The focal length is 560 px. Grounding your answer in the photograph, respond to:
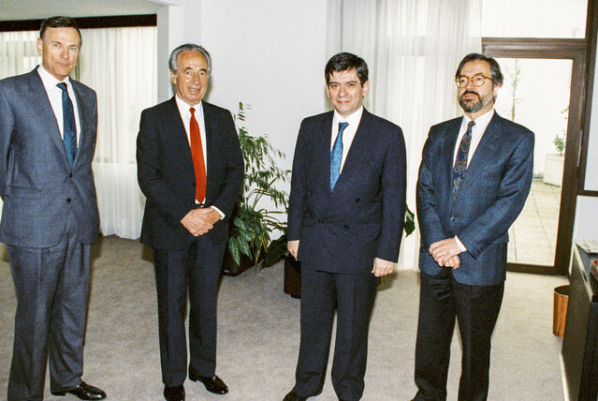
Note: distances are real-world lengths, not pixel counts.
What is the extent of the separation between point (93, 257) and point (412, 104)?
3515 mm

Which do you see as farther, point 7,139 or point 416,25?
point 416,25

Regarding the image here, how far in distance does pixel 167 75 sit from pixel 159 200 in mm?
2971

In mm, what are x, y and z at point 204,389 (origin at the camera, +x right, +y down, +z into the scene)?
(-511, 1021, 3033)

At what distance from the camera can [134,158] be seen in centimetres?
644

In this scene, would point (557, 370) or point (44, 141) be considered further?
point (557, 370)

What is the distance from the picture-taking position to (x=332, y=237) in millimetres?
2575

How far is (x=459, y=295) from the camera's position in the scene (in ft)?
8.19

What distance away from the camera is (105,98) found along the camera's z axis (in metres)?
6.46

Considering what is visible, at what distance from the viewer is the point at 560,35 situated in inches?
204

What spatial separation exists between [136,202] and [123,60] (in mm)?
1610

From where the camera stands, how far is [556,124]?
208 inches

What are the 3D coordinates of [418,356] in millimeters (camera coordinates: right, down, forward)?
(581, 756, 2703)

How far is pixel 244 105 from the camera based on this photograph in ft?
18.7

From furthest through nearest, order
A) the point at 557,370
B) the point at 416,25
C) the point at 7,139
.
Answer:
1. the point at 416,25
2. the point at 557,370
3. the point at 7,139

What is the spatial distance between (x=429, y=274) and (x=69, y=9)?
5.19m

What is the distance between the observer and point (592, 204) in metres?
5.11

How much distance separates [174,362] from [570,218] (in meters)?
4.11

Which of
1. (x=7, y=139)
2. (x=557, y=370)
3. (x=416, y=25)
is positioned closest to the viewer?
(x=7, y=139)

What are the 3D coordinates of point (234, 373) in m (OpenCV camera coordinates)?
(-0.37, 1.00, 3.25)

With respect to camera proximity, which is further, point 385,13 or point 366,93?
point 385,13

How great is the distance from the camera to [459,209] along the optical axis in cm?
246

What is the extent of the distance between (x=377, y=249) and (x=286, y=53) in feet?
11.0
